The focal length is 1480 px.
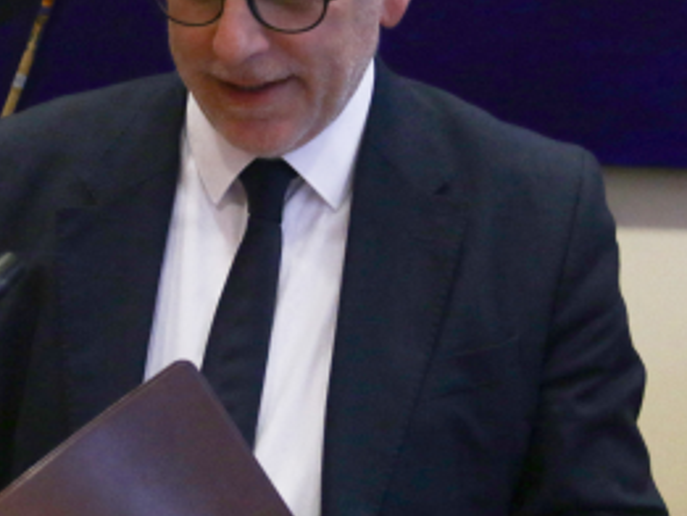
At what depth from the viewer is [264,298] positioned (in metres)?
1.39

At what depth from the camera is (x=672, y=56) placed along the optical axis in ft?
7.87

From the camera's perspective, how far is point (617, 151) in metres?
2.42

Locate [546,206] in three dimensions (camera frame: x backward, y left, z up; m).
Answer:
(-1.49, -0.20, 0.05)

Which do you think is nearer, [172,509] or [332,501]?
[172,509]

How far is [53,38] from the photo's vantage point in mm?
2553

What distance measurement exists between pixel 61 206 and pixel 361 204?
299mm

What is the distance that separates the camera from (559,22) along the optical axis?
7.92 ft

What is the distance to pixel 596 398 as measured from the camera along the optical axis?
1.45m

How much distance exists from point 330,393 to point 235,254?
0.54 ft

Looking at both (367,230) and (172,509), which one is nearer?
(172,509)

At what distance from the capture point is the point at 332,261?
4.78ft

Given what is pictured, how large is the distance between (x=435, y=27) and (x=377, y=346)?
45.3 inches

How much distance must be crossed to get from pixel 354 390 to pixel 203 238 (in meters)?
0.22

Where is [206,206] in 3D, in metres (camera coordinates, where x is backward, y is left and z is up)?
(-1.47, 0.14, 0.05)

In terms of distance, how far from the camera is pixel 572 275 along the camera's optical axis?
1.47m

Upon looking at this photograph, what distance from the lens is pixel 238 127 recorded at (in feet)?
4.48

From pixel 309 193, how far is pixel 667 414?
4.05 ft

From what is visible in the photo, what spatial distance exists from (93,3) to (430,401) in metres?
1.37

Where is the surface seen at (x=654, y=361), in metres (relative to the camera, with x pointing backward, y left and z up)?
(-2.51, -0.51, -0.17)
